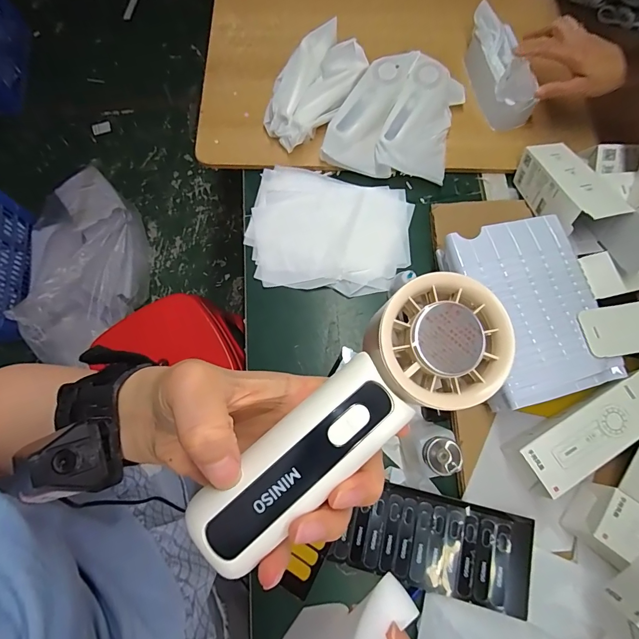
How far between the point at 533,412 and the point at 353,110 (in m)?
0.540

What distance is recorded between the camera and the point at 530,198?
61.0cm

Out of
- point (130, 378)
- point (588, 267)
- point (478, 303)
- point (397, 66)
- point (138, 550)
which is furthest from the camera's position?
point (397, 66)

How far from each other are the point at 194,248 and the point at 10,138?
0.858 metres

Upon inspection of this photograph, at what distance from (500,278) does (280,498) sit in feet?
1.459

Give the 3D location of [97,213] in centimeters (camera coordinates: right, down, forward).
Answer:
(-70.6, -33.6, 122.7)

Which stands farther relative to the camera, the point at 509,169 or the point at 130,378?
the point at 509,169

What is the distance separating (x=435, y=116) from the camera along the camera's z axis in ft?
2.052

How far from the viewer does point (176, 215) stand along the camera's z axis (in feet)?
4.598

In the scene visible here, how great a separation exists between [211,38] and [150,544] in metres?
0.810

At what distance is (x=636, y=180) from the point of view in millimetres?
544

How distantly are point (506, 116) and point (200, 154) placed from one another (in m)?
0.517

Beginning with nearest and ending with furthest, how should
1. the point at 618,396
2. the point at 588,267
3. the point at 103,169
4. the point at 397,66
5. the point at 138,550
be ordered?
the point at 138,550 < the point at 618,396 < the point at 588,267 < the point at 397,66 < the point at 103,169

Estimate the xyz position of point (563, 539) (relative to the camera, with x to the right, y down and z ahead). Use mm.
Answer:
(309, 280, 492)

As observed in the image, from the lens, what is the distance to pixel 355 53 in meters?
0.610

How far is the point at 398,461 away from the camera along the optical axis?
0.540 metres

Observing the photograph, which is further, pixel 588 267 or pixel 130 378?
pixel 588 267

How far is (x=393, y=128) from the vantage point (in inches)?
24.58

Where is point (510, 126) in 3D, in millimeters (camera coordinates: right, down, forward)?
(329, -333, 659)

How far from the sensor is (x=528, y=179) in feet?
1.983

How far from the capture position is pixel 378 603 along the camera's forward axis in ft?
0.549

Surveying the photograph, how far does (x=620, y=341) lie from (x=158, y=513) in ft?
1.920
